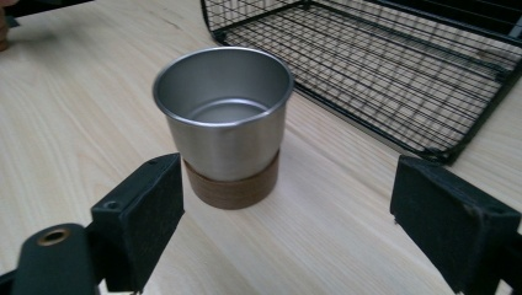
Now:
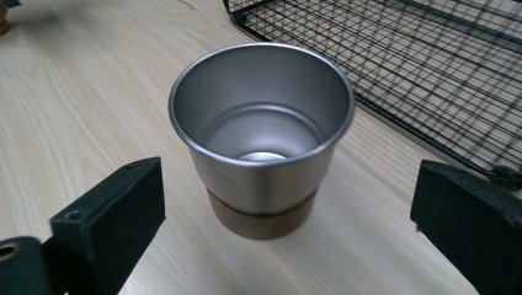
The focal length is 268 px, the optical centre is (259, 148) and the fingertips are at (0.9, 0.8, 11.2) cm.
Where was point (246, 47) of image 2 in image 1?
[215, 50]
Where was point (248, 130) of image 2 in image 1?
[220, 121]
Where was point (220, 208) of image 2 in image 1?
[196, 179]
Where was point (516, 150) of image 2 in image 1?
[443, 135]
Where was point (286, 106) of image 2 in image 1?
[249, 99]
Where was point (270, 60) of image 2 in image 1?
[234, 61]
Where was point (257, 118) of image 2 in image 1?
[228, 110]
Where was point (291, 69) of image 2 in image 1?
[251, 68]
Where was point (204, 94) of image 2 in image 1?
[183, 87]
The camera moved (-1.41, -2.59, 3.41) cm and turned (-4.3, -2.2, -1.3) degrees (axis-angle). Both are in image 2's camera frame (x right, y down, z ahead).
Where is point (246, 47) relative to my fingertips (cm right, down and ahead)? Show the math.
In image 1: (215, 50)
Lens distortion: small
Corrected for the turn = (215, 50) rotated by (4.3, 2.2, 1.3) degrees = (227, 26)
Disparity in y = 26 - 47 = -21 px
Pixels from centre = 26 - 148 = -122 px
Depth = (focal length * move down - pixels from centre * move ahead) / disparity = (268 * (-2.59) - (-122) * 3.41) / (-21) = (-694.12 - (-416.02)) / (-21) = -278.1 / (-21) = 13.2 cm
Right of the camera = (x - centre x) * depth / focal length = (246 - 259) * 13.2 / 268 = -0.6 cm
Down from the camera = (y - centre y) * depth / focal length = (47 - 148) * 13.2 / 268 = -5.0 cm
From the fingertips = (right, down, depth) - fingertips = (-0.6, -5.0, 13.2) - (0.9, 0.8, 11.2) = (-1.5, -5.8, 2.0) cm
Between the fingers? no
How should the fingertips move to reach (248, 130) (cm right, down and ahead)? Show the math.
In image 1: (220, 121)
Lens distortion: small
Corrected for the turn = (220, 121) rotated by (4.3, 2.2, 1.3) degrees = (231, 100)
Disparity in y = 100 - 130 = -30 px
Pixels from centre = 100 - 148 = -48 px
Depth = (focal length * move down - pixels from centre * move ahead) / disparity = (268 * (-2.59) - (-48) * 3.41) / (-30) = (-694.12 - (-163.68)) / (-30) = -530.44 / (-30) = 17.7 cm
Right of the camera = (x - centre x) * depth / focal length = (248 - 259) * 17.7 / 268 = -0.7 cm
Down from the camera = (y - centre y) * depth / focal length = (130 - 148) * 17.7 / 268 = -1.2 cm
From the fingertips = (right, down, depth) - fingertips = (-0.7, -1.2, 17.7) - (0.9, 0.8, 11.2) = (-1.6, -2.0, 6.5) cm
Between the fingers? no
